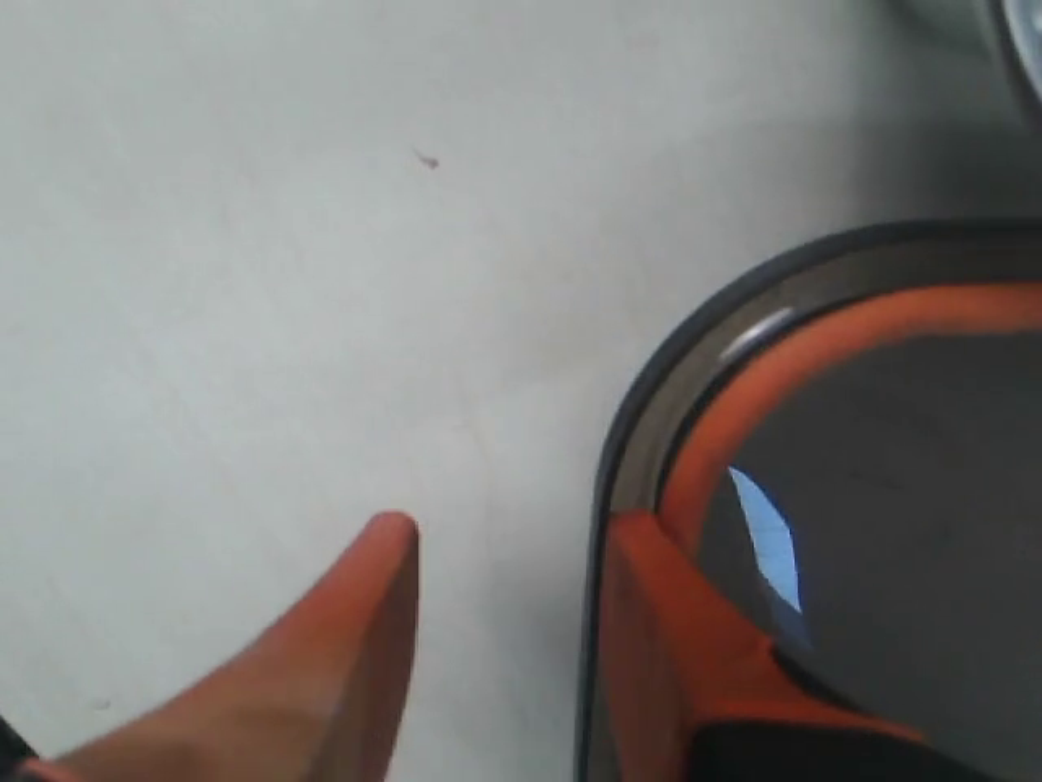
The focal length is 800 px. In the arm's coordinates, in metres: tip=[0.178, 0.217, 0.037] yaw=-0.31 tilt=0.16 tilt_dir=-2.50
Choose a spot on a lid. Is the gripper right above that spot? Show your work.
Lid: at (912, 491)
Spot straight below the gripper: (535, 407)
Offset right in the image ~ 0.073 m
Offset up in the image ~ -0.008 m
Image right, in the arm's axes = (cos(yaw), sin(yaw)) = (cos(-0.31), sin(-0.31)) = (0.952, -0.305)
Image up, in the arm's axes = (-sin(yaw), cos(yaw)) = (0.305, 0.952)
Move = offset right * image right + offset up * image up = 0.073 * (0.952, -0.305) + (-0.008) * (0.305, 0.952) = (0.067, -0.030) m
Target = tip + move = (0.178, 0.217) + (0.067, -0.030) = (0.245, 0.187) m
Distance to move = sqrt(0.067**2 + (-0.030)**2) = 0.073 m
Lined up (within 0.02 m)? 0.073 >= 0.02, so no
